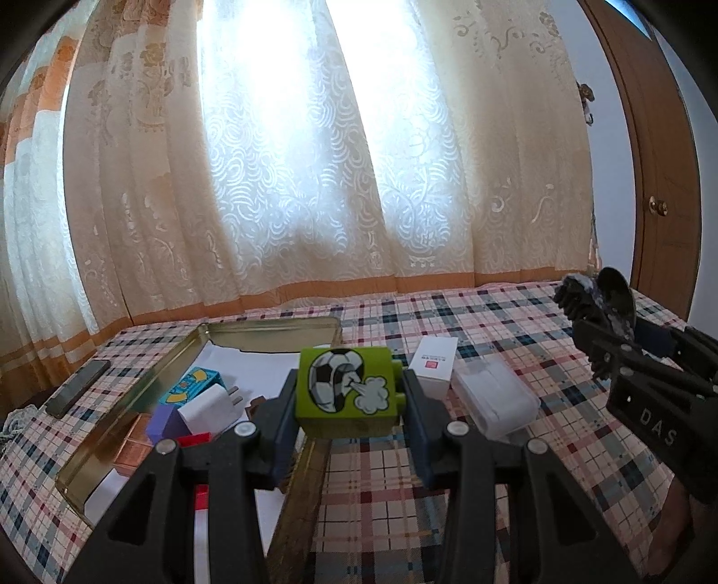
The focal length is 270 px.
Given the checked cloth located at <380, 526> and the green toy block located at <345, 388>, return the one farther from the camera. the checked cloth
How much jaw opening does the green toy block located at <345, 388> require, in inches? 1.5 in
